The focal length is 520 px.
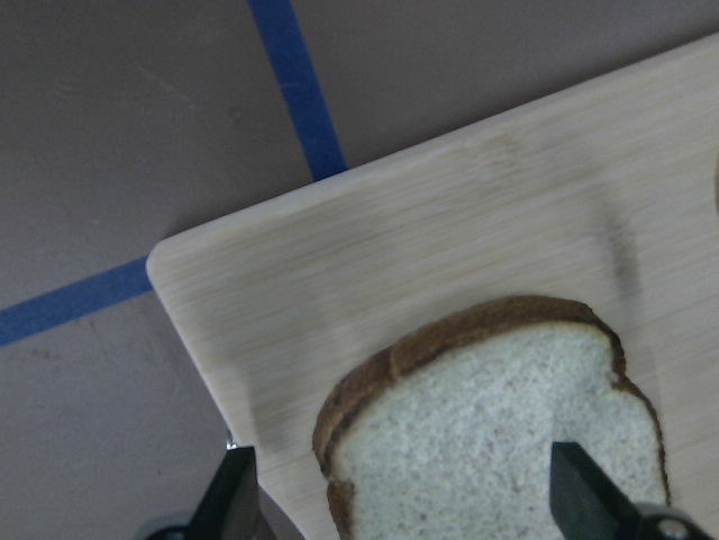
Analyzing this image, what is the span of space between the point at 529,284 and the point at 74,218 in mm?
126

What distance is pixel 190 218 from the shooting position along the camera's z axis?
14.3 cm

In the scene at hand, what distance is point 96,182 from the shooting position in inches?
5.37

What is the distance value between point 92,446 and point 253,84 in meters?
0.120

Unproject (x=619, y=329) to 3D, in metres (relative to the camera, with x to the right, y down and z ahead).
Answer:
(0.079, 0.018, 0.160)

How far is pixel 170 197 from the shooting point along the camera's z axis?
0.140 meters

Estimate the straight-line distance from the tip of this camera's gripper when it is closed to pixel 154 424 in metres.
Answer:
0.077

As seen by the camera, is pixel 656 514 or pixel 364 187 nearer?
pixel 656 514

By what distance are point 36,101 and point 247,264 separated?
0.213ft

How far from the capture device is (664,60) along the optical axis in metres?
0.138

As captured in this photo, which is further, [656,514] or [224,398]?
[224,398]

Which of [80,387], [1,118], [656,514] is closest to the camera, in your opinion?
[656,514]

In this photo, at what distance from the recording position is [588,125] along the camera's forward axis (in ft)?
0.450

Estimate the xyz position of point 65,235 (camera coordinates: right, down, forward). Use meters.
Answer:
(-0.079, -0.009, 0.140)

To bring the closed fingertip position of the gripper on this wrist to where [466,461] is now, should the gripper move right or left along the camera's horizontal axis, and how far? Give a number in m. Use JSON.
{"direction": "right", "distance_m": 0.019}

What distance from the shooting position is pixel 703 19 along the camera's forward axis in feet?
0.476

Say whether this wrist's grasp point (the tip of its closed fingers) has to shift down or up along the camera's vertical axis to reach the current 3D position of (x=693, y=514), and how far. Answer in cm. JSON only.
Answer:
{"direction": "down", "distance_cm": 3.4}

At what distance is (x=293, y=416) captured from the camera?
0.152 m

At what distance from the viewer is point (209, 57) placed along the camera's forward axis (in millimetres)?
130

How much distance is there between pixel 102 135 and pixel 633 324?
0.524 ft

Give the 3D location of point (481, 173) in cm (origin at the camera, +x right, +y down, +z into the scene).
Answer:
(3.1, -2.5, 13.7)

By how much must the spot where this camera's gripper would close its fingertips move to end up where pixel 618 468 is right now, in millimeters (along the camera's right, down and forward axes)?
(68, 4, 2)

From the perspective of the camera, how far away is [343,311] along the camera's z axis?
0.471ft

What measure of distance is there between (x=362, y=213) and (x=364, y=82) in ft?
0.114

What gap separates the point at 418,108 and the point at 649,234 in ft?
0.249

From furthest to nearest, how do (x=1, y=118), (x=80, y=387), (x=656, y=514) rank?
(x=80, y=387) → (x=1, y=118) → (x=656, y=514)

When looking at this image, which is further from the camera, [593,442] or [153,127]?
[593,442]
